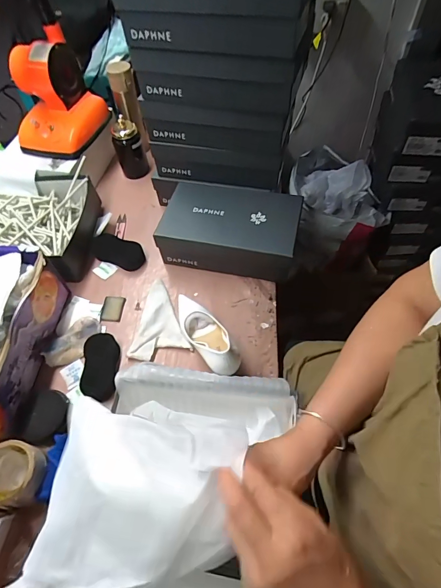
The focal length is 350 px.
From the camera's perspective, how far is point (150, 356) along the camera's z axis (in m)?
0.696

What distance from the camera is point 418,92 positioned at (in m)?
0.871

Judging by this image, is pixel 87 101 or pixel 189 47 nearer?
pixel 189 47

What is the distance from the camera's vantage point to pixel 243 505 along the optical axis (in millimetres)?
260

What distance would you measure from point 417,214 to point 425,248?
148 millimetres

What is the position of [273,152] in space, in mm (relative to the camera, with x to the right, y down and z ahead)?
(110, -292, 724)

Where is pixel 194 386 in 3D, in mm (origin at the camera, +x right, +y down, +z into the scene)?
(-43, 151, 574)

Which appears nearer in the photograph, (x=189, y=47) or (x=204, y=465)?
(x=204, y=465)

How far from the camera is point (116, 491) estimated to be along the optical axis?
34.0 cm

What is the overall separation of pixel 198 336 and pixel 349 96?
106.2 centimetres

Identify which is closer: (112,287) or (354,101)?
(112,287)

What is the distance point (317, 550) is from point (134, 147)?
36.78 inches

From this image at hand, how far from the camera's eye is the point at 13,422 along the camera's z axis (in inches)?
24.37

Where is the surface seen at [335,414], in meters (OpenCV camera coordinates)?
(0.115, 0.121, 0.355)

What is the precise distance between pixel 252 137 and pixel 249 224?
171 mm

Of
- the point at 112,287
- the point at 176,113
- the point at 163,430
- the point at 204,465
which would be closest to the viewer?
the point at 204,465

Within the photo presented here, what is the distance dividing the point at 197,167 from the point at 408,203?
0.634 m

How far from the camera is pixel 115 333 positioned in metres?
0.741

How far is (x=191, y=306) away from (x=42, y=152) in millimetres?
565

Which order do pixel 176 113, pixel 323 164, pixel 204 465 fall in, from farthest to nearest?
pixel 323 164
pixel 176 113
pixel 204 465

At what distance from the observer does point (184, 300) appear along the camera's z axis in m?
0.755

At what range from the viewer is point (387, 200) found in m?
1.021

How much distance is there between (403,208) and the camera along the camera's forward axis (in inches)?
40.53
